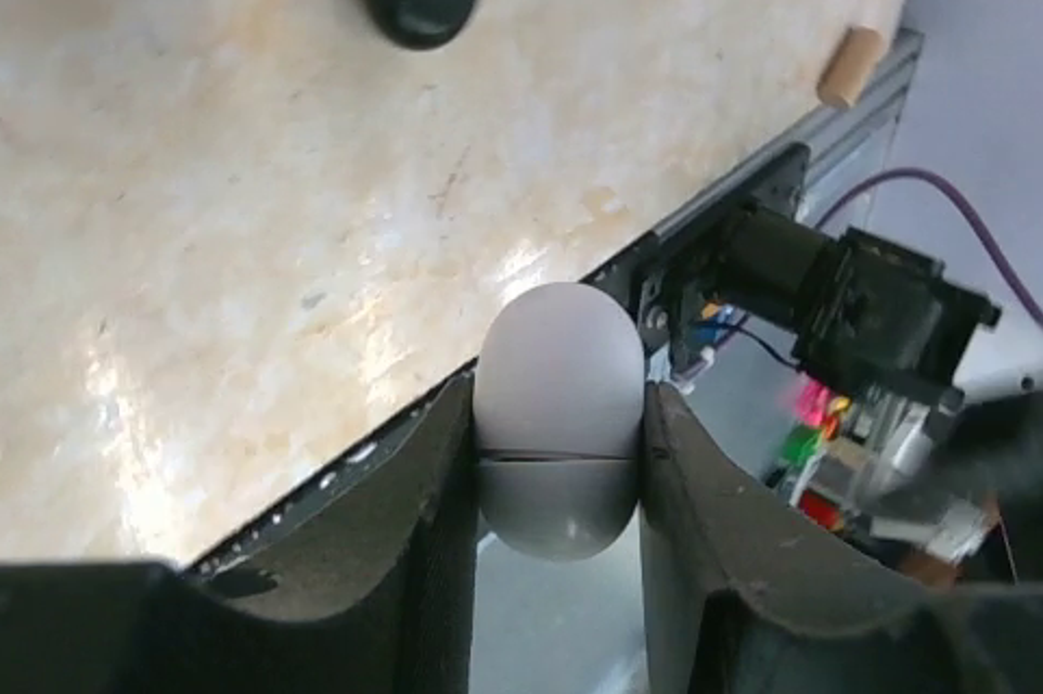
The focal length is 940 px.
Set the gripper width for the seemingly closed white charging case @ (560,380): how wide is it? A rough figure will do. 2 centimeters
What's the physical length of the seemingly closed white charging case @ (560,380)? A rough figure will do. 4 centimeters
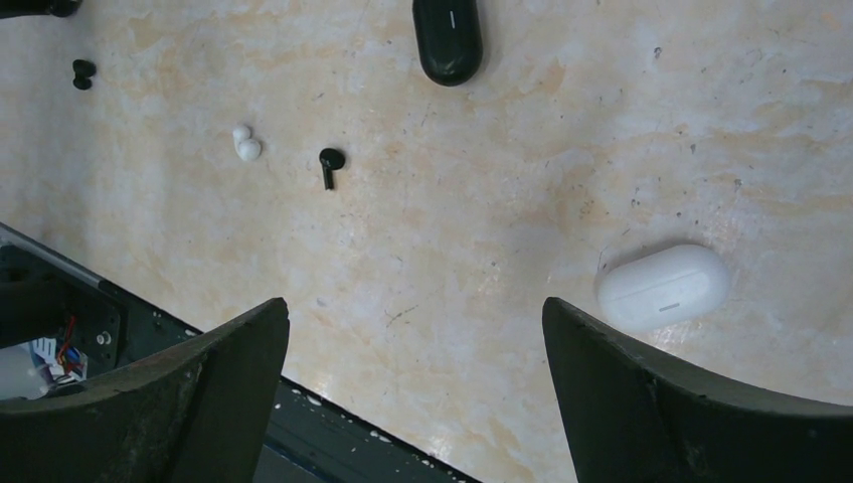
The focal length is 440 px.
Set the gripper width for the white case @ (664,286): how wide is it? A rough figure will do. 4 centimeters
